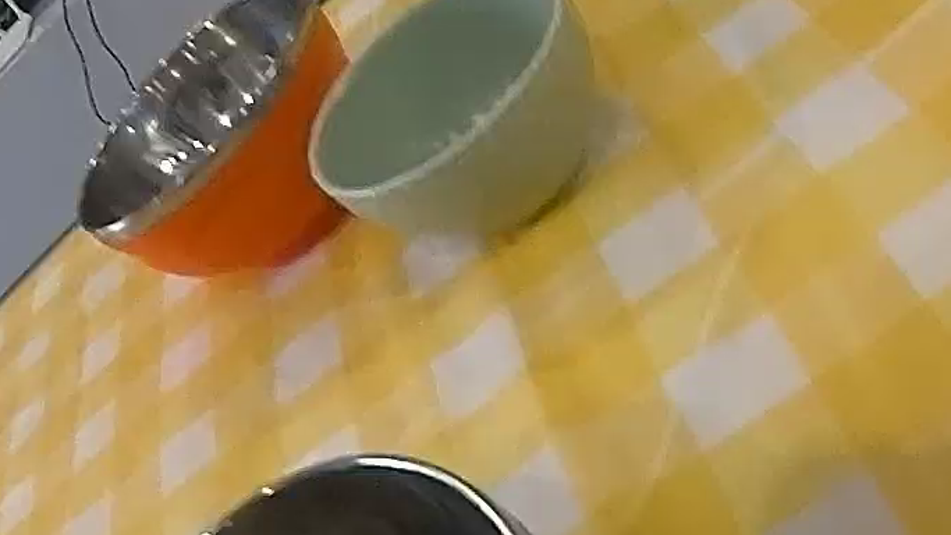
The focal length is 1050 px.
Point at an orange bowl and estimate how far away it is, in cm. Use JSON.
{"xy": [197, 183], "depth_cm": 33.7}
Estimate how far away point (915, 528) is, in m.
0.203
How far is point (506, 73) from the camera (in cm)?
34.1
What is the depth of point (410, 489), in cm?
17.6
